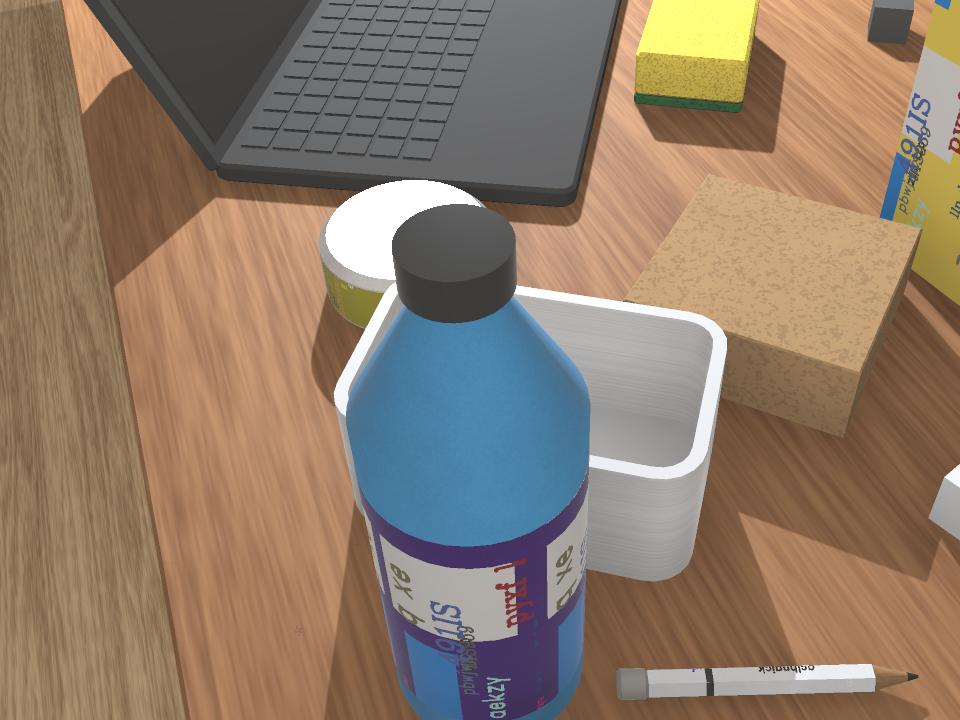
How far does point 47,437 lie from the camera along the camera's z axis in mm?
1494

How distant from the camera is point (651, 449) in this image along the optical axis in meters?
0.458

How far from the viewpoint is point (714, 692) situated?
0.375 m

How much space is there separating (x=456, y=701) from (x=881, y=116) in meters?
0.443

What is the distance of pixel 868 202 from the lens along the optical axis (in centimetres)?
57.4

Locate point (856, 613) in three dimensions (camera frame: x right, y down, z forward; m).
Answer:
(0.138, 0.093, 0.401)

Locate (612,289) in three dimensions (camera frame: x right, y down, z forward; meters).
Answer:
(0.065, -0.035, 0.536)

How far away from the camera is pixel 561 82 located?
653 millimetres

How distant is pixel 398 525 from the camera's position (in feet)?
0.974

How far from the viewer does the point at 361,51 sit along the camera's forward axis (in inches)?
27.14

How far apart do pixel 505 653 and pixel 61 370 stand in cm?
139.9

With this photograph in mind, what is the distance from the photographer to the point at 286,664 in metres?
0.398

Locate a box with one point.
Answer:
(785, 294)

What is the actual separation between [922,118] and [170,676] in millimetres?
1025

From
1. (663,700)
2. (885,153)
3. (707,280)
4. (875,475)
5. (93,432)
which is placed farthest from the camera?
(93,432)

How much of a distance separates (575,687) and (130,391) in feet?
0.820

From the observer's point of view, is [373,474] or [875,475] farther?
[875,475]

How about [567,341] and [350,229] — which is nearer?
[567,341]

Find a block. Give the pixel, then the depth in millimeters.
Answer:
[890, 21], 679 millimeters
